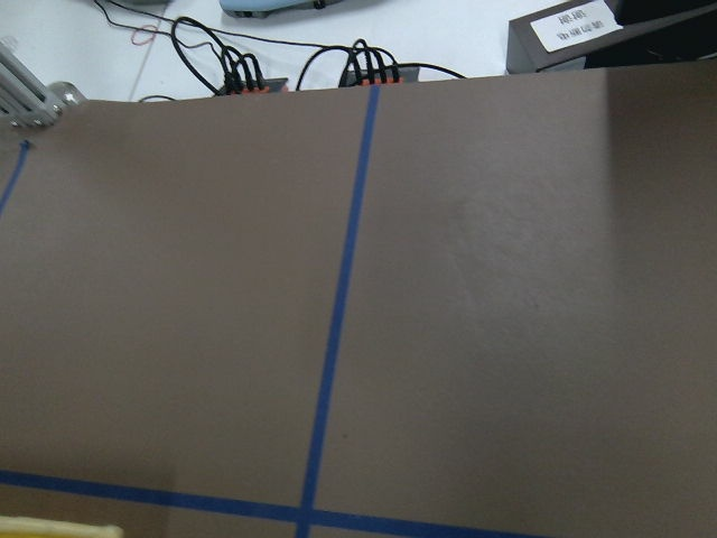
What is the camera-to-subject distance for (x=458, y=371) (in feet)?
1.270

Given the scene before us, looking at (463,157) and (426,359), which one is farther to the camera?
(463,157)

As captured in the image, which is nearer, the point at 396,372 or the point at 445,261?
the point at 396,372

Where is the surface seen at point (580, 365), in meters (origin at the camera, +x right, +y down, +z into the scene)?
(0.159, 0.071, 0.371)

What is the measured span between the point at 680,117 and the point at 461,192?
0.194 m

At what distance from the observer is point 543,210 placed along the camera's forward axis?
42.6 centimetres

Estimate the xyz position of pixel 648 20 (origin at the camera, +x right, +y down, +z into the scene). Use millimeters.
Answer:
(288, -245, 512)

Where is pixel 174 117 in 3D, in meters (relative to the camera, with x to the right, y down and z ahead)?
(-0.199, -0.162, 0.558)

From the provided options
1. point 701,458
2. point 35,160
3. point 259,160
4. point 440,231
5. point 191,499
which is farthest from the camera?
point 35,160

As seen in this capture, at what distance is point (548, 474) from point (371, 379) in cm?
13.9

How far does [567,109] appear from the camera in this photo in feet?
1.514

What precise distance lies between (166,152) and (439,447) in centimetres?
39.6

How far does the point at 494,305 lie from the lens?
0.402 metres

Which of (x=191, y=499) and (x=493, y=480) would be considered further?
(x=191, y=499)

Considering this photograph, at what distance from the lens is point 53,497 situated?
410 mm

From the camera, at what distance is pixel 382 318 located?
416 millimetres

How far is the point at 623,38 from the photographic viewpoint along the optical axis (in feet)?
1.724

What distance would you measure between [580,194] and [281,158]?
274 mm

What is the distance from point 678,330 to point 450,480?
0.194 meters

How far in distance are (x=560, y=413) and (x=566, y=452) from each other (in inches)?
1.02

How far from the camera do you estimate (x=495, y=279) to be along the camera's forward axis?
410 millimetres

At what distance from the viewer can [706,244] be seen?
38.8 centimetres

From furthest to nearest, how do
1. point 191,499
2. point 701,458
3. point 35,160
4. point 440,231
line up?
1. point 35,160
2. point 440,231
3. point 191,499
4. point 701,458
